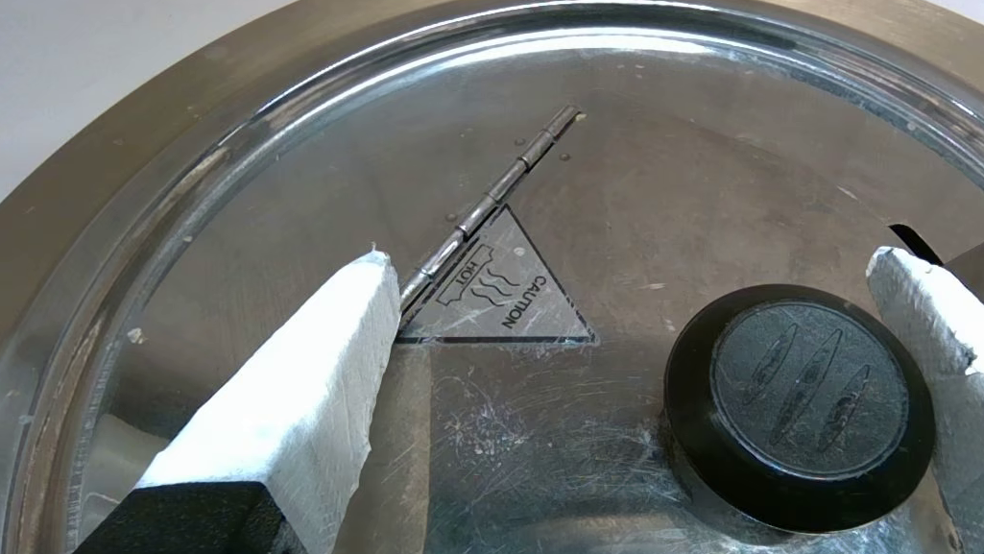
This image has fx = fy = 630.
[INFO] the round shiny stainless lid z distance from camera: 161 millimeters.
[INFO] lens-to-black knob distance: 96 millimeters.
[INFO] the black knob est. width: 42 millimeters.
